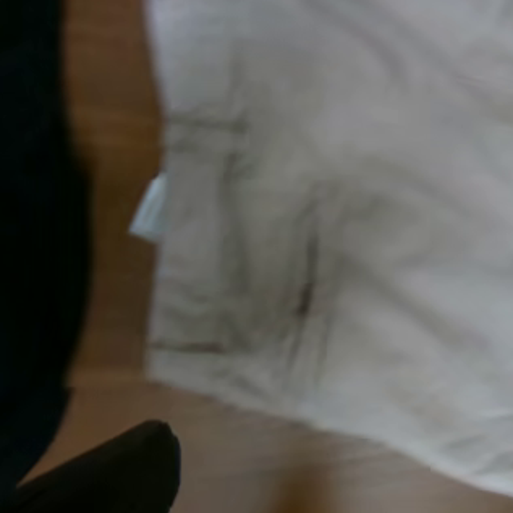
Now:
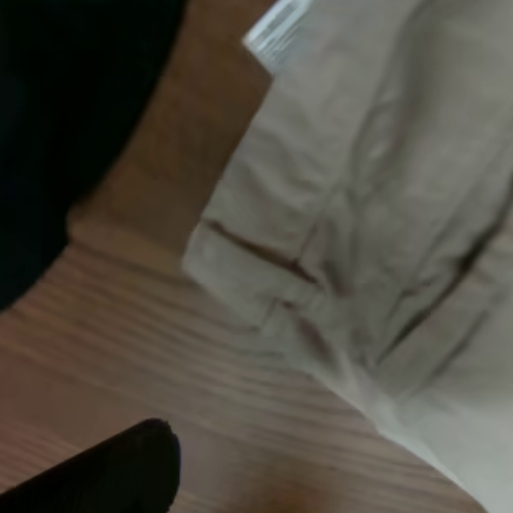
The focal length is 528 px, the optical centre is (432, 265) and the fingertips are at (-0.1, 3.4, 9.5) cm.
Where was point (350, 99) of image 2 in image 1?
[206, 241]
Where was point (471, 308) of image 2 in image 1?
[317, 332]
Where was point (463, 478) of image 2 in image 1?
[364, 429]
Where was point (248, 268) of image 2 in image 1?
[188, 361]
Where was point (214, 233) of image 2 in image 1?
[159, 350]
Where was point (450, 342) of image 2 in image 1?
[315, 355]
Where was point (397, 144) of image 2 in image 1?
[242, 257]
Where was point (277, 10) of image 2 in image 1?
[145, 205]
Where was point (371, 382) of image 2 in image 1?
[291, 398]
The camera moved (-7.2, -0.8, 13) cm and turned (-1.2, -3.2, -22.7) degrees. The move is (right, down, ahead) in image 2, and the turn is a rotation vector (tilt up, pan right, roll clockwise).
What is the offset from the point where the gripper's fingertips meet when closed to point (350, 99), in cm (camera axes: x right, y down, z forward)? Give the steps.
In image 1: (206, 241)
Lens distortion: small
With the camera's turn undone = (206, 241) rotated by (1.2, 3.2, 22.7) degrees = (267, 153)
Parallax in x = 267 - 350 = -83 px
Pixels from centre = 267 - 432 = -165 px
Depth = (focal length · move right - pixels from centre · move ahead) / parallax = (528 · (-7.2) - (-165) · 13) / (-83) = (-3801.6 - (-2145)) / (-83) = -1656.6 / (-83) = 20.0 cm
Right of the camera = (x - centre x) · depth / focal length = (350 - 432) · 20.0 / 528 = -3.1 cm
Down from the camera = (y - centre y) · depth / focal length = (99 - 265) · 20.0 / 528 = -6.3 cm
Offset = (right, down, depth) - fingertips = (-3.1, -6.3, 20.0) - (-0.1, 3.4, 9.5) = (-3.0, -9.7, 10.5) cm
Is that point where the fingertips would close? no
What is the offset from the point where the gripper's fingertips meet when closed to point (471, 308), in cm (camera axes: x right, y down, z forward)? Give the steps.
In image 1: (317, 332)
Lens distortion: small
With the camera's turn undone = (317, 332) rotated by (1.2, 3.2, 22.7) degrees = (332, 277)
Parallax in x = 332 - 471 = -139 px
Pixels from centre = 332 - 432 = -100 px
Depth = (focal length · move right - pixels from centre · move ahead) / parallax = (528 · (-7.2) - (-100) · 13) / (-139) = (-3801.6 - (-1300)) / (-139) = -2501.6 / (-139) = 18.0 cm
Right of the camera = (x - centre x) · depth / focal length = (471 - 432) · 18.0 / 528 = 1.3 cm
Down from the camera = (y - centre y) · depth / focal length = (308 - 265) · 18.0 / 528 = 1.5 cm
Offset = (right, down, depth) - fingertips = (1.3, 1.5, 18.0) - (-0.1, 3.4, 9.5) = (1.4, -1.9, 8.5) cm
Is that point where the fingertips would close? no
